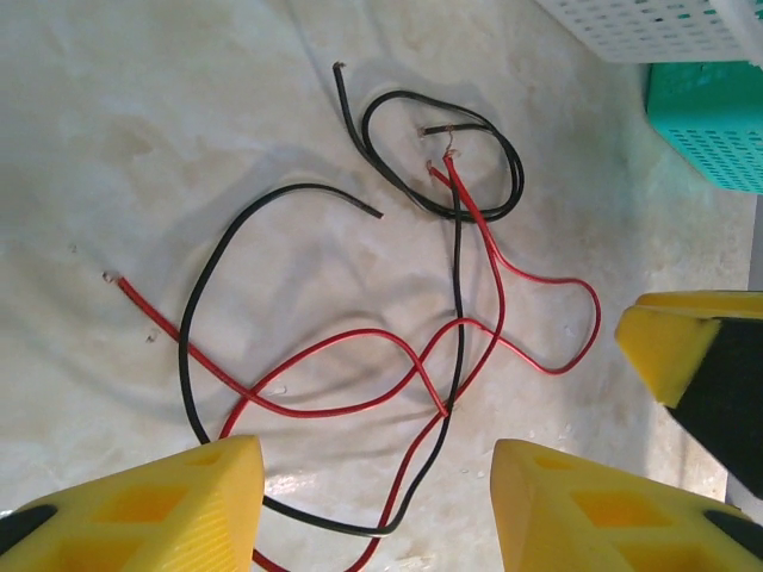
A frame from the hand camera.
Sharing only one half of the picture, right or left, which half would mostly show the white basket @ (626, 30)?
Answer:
right
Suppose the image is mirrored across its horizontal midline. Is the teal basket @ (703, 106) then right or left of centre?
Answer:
right
